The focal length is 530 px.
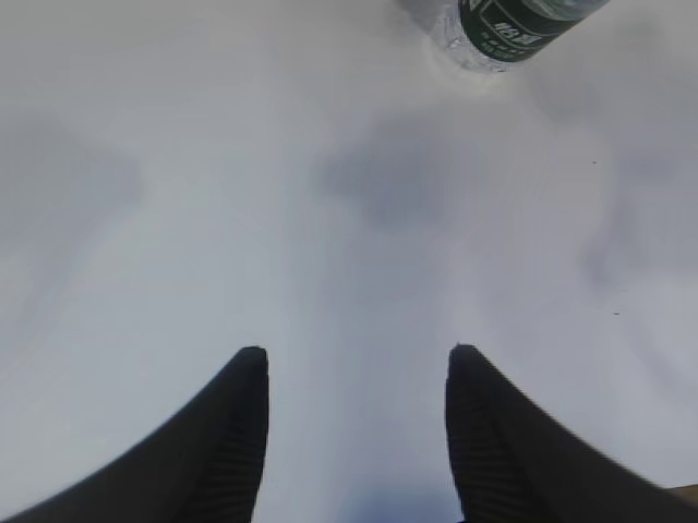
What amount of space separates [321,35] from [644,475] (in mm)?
342

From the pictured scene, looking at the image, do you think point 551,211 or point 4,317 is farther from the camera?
point 551,211

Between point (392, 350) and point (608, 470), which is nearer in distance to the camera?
point (608, 470)

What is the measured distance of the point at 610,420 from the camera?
34.3 centimetres

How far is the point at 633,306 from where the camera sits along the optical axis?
1.145ft

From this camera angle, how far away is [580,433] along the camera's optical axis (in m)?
0.339

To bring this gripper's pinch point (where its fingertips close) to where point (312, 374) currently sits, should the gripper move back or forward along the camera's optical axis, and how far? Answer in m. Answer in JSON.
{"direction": "forward", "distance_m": 0.187}

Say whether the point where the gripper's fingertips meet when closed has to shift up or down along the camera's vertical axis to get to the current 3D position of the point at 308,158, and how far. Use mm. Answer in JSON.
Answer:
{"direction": "up", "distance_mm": 81}

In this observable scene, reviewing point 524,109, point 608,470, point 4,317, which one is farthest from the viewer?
point 524,109

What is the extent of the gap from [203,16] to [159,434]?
276 mm

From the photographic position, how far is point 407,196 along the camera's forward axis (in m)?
0.322

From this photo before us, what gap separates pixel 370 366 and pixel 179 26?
0.221m

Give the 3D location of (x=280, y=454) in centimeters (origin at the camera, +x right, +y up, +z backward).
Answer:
(-3.9, -11.9, -30.3)

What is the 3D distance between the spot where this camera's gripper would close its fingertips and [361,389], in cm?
20.0

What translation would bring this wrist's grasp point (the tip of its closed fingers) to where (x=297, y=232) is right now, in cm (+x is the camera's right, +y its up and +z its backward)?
(-3.3, 3.8, -18.9)

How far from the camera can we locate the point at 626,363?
1.137ft

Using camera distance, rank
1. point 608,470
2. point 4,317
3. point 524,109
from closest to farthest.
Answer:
point 608,470, point 4,317, point 524,109

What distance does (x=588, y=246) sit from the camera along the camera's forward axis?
34.4cm

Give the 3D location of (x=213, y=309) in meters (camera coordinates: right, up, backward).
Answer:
(-0.076, -0.037, -0.299)

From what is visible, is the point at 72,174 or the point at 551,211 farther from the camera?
the point at 551,211

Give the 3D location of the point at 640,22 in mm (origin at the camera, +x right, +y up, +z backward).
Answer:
(192, 146, -358)

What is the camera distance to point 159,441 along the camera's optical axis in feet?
0.265

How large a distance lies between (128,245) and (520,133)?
9.54 inches

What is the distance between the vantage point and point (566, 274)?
1.118ft

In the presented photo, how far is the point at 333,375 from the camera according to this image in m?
0.310

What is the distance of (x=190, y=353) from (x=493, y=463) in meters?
0.236

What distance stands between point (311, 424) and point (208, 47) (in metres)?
0.221
